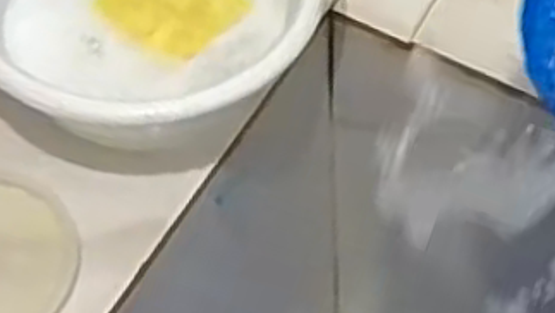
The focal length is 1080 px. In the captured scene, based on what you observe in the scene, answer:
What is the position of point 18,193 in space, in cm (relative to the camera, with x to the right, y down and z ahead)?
(-14.8, 2.1, 62.8)

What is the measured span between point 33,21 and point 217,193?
150mm

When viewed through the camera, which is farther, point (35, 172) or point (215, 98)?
point (35, 172)

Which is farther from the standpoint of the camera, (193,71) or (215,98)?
(193,71)

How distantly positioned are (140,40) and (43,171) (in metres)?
0.096

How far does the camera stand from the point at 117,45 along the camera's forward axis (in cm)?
64.8

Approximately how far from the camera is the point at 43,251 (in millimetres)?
608

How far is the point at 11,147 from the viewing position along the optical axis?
645 mm

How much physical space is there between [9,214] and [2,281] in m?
0.041

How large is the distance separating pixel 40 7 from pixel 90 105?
111 millimetres

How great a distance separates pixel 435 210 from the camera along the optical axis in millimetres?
510

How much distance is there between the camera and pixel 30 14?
65.3cm

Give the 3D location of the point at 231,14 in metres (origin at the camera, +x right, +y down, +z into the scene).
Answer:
(-0.028, -0.087, 0.662)

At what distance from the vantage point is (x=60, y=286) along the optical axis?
597 mm

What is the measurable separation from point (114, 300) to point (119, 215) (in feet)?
0.167

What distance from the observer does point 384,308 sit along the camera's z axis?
0.989 metres

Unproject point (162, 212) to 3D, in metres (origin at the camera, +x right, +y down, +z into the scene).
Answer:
(-0.066, 0.032, 0.623)

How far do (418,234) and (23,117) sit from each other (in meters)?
0.272

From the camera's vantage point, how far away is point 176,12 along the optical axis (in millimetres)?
661

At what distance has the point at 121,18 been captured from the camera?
656 mm
